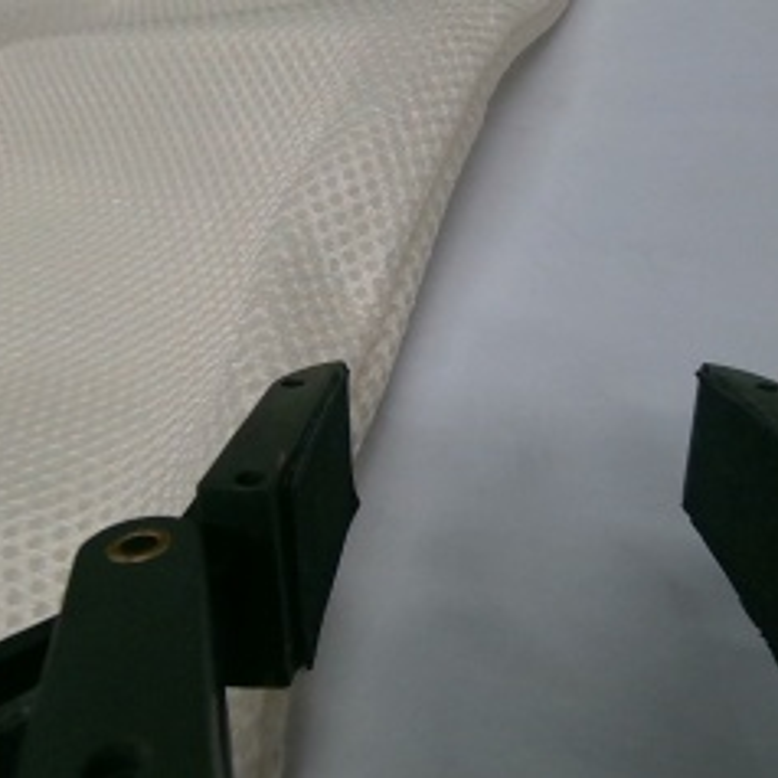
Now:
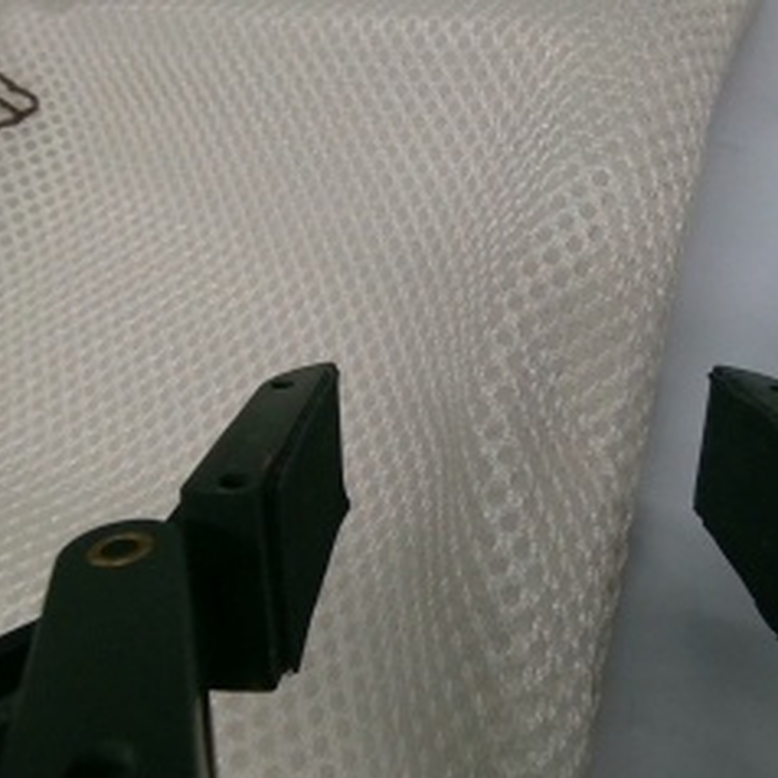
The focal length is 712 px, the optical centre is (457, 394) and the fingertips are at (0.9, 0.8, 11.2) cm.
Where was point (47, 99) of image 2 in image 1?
out of view
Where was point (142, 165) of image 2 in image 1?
[51, 157]
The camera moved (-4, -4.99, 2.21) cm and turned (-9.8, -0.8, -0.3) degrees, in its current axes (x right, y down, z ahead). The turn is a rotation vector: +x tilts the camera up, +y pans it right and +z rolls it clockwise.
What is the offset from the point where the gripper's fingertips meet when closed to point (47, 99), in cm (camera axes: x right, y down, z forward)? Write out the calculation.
In image 1: out of view, so can't triangulate
Depth by eye ≈ 18.1 cm
Right of the camera ≈ -10.6 cm
Down from the camera ≈ -7.6 cm
From the fingertips = (right, down, depth) - fingertips = (-10.6, -7.6, 18.1) - (0.9, 0.8, 11.2) = (-11.5, -8.4, 6.9) cm
Between the fingers? no
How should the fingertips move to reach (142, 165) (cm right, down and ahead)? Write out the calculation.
In image 1: (51, 157)
Lens distortion: small
Without the rotation = (51, 157) rotated by (9.8, 0.8, 0.3) degrees = (35, 12)
Shift in y = 12 - 165 = -153 px
Pixels from centre = 12 - 394 = -382 px
Depth = (focal length · move down - pixels from centre · move ahead) / shift = (712 · (-4.99) - (-382) · 2.21) / (-153) = (-3552.88 - (-844.22)) / (-153) = -2708.66 / (-153) = 17.7 cm
Right of the camera = (x - centre x) · depth / focal length = (142 - 457) · 17.7 / 712 = -7.8 cm
Down from the camera = (y - centre y) · depth / focal length = (165 - 394) · 17.7 / 712 = -5.7 cm
From the fingertips = (right, down, depth) - fingertips = (-7.8, -5.7, 17.7) - (0.9, 0.8, 11.2) = (-8.7, -6.5, 6.5) cm
Between the fingers? no
